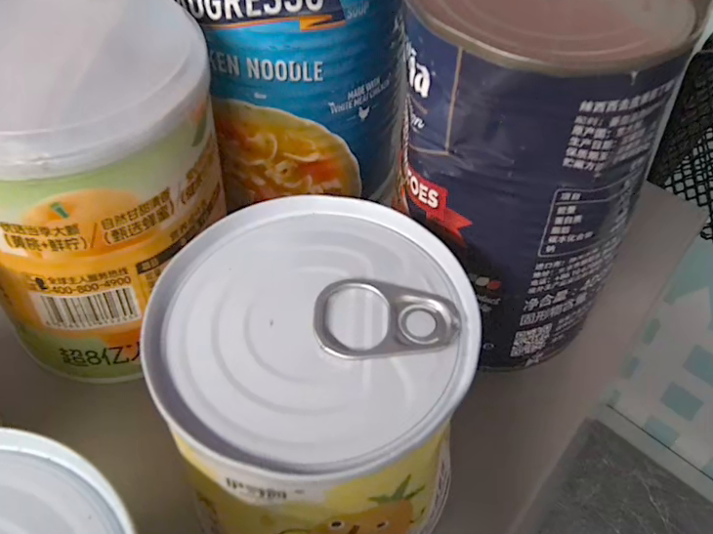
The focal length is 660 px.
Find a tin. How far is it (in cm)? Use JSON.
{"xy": [312, 323], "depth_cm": 14.9}
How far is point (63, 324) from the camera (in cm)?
18.5
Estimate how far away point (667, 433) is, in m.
0.621
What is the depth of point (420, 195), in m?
0.175
